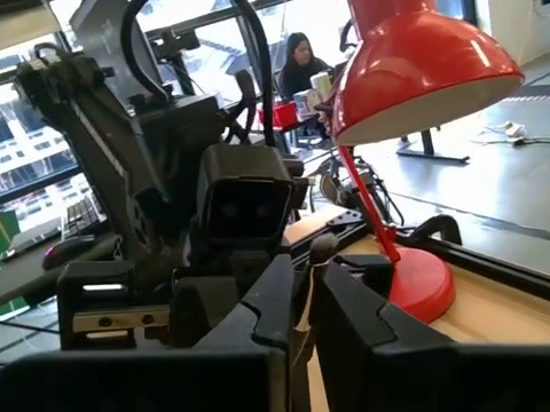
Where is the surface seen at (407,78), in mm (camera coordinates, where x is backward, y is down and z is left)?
(-212, -73, -75)

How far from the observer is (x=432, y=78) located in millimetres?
207

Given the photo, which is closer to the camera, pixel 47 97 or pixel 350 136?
pixel 350 136

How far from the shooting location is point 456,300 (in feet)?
1.50

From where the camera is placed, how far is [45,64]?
0.36 meters

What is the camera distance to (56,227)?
3.623 ft

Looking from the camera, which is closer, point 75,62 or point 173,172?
point 173,172

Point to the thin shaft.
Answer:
[300,326]

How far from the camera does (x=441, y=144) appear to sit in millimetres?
3327

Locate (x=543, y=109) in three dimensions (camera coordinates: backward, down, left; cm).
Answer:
(-327.6, -85.3, -236.8)

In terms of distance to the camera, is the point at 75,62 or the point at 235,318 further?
the point at 75,62

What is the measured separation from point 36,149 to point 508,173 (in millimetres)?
3446

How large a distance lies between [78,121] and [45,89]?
5.2cm

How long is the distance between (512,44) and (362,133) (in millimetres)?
5340

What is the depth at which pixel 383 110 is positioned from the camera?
0.718 feet

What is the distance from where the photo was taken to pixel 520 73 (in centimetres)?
21.7

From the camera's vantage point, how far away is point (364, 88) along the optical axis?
8.93 inches

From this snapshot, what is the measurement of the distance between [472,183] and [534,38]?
306.6 cm
